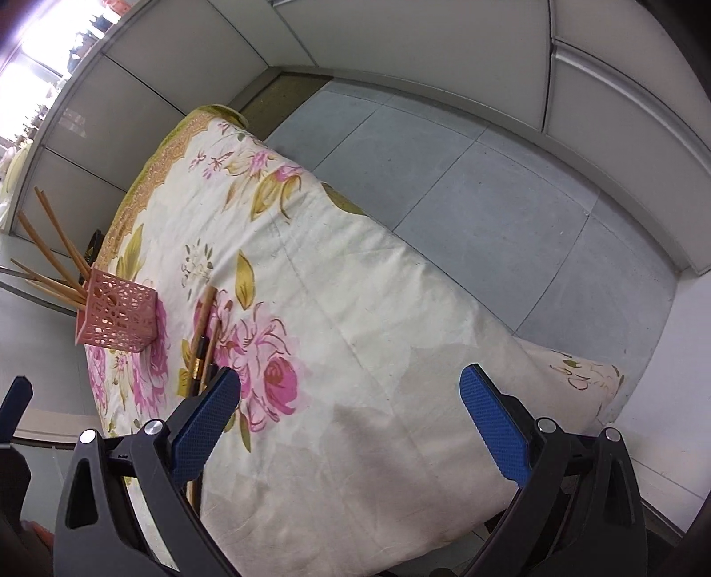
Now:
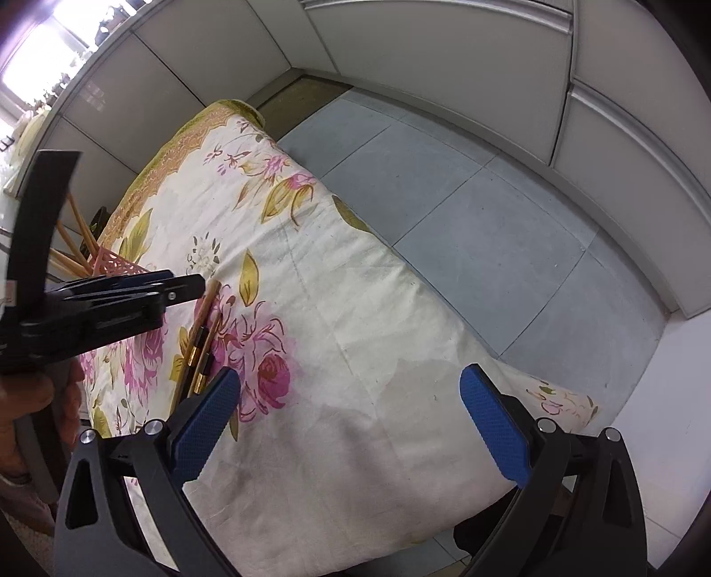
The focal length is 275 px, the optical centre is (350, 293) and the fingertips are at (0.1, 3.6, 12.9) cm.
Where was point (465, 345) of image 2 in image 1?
[482, 325]
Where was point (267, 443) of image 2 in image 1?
[281, 451]
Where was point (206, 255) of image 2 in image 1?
[199, 263]
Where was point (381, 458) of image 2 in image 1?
[404, 457]
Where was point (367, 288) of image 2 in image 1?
[369, 274]
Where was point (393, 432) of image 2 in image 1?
[414, 428]
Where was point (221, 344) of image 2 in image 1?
[224, 352]
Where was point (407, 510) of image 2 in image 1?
[438, 509]
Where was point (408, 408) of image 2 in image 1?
[427, 400]
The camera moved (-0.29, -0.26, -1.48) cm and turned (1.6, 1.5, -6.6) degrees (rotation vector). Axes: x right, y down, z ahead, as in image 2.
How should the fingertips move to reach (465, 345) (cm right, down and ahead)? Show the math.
Same point in image 1: (482, 325)
Lens distortion: small
Corrected for the turn = (482, 325) rotated by (-1.6, -1.5, 6.6) degrees = (469, 347)
Disparity in x = 469 - 465 = 4 px, too small to triangulate
Depth ≈ 15.3 cm
Right of the camera ≈ 6.9 cm
Down from the camera ≈ 3.1 cm
From the fingertips = (right, down, depth) - fingertips = (6.9, 3.1, 15.3) - (0.1, 3.6, 12.9) = (6.8, -0.5, 2.4) cm
Is that point where the fingertips would close? no
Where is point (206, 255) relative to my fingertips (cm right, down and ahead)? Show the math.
Same point in image 1: (199, 263)
Lens distortion: noticeable, but triangulation still works here
Corrected for the turn = (199, 263) rotated by (-1.6, -1.5, 6.6) degrees = (194, 253)
Disparity in x = 194 - 206 = -12 px
Pixels from centre = 194 - 350 = -156 px
Depth = (focal length · move right - pixels from centre · move ahead) / disparity = (275 · (-0.29) - (-156) · (-1.48)) / (-12) = (-79.75 - 230.88) / (-12) = -310.63 / (-12) = 25.9 cm
Right of the camera ≈ -15.2 cm
Down from the camera ≈ -4.0 cm
From the fingertips = (right, down, depth) - fingertips = (-15.2, -4.0, 25.9) - (0.1, 3.6, 12.9) = (-15.3, -7.6, 13.0) cm
Is that point where the fingertips would close? no
